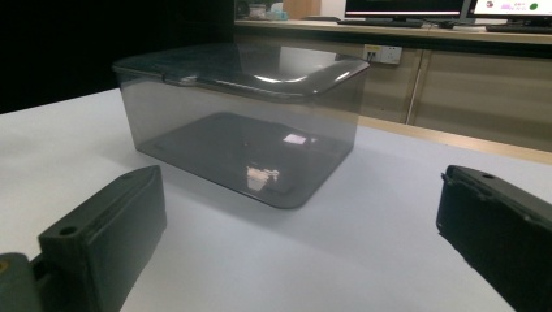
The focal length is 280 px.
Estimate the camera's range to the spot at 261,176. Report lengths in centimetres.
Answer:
The distance between the camera and the spot at 261,176 comes out to 23.6 centimeters.
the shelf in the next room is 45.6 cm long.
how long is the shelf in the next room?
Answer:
45.6 cm
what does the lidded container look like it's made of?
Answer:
clear, smoky plastic
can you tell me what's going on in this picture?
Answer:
a see-through, dark-tinted box with a lid sits on a table between two black gripper fingers, with a desk and monitors in the background.
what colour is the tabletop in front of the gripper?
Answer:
the tabletop is white.
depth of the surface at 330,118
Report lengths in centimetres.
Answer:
The camera sees the surface at 330,118 at a depth of 24.2 centimeters.
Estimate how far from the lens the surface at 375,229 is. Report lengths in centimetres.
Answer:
Looking through the camera, the surface at 375,229 is about 22.0 centimeters away.
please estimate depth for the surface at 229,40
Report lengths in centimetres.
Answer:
From the viewpoint of this photo, the surface at 229,40 is 136.1 centimeters away.
